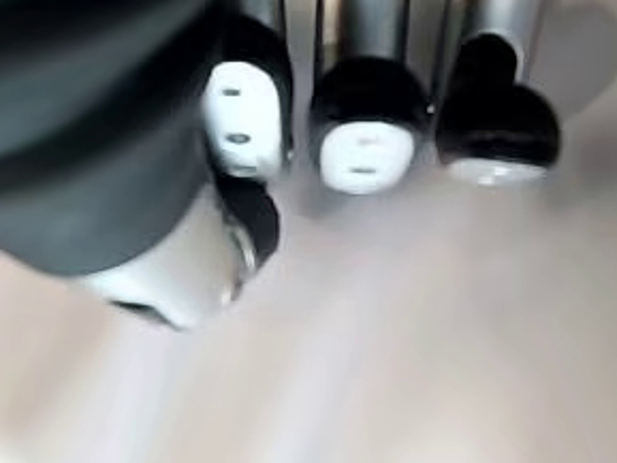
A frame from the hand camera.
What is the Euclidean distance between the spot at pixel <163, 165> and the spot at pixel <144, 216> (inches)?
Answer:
0.4 in
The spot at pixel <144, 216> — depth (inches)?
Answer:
3.3 in
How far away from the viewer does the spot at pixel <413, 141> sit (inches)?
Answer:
5.2 in
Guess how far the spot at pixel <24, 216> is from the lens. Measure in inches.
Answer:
2.9 in
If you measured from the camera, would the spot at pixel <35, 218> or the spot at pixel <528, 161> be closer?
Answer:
the spot at pixel <35, 218>
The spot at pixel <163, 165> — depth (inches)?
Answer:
3.1 in
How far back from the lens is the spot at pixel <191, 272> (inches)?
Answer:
4.6 in
